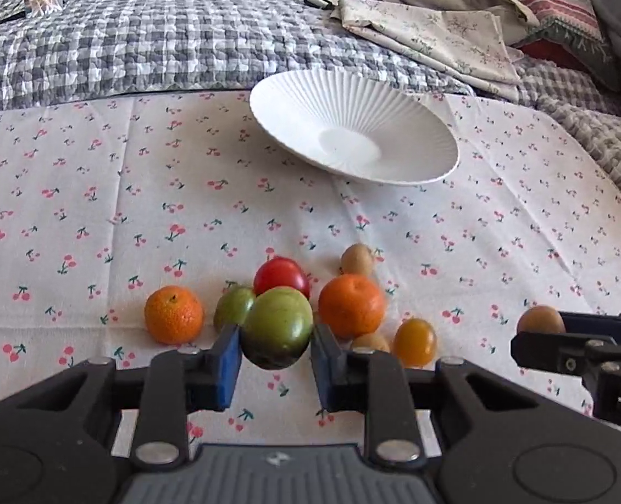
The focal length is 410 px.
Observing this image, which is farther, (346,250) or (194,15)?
(194,15)

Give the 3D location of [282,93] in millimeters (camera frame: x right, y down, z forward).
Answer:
(-28, -171, 418)

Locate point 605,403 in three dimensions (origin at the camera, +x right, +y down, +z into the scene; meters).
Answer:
(0.107, 0.055, 0.112)

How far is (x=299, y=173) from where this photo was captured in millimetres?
377

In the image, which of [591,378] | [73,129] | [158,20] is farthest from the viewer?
[158,20]

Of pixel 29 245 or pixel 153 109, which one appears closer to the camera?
pixel 29 245

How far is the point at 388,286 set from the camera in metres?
0.305

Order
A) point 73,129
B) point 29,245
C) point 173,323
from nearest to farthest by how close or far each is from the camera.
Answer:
point 173,323 → point 29,245 → point 73,129

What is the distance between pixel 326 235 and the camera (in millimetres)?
332

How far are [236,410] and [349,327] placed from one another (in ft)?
0.278

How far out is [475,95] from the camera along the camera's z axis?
56.5 centimetres

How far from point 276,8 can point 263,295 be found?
1.971 feet

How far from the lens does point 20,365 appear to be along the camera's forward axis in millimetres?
207

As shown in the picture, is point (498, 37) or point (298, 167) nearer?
point (298, 167)

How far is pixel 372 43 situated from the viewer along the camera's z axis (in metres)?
0.542

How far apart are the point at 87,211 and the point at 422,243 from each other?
0.287 meters

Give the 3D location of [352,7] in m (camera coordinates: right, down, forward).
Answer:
(0.078, -0.410, 0.600)

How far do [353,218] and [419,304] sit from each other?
0.098m

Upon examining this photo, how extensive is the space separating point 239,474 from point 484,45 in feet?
2.487

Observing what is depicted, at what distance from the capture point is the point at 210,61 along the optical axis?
17.84 inches

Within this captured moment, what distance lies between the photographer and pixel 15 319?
0.743 ft

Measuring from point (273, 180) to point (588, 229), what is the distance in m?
0.368

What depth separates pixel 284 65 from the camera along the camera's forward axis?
482 mm
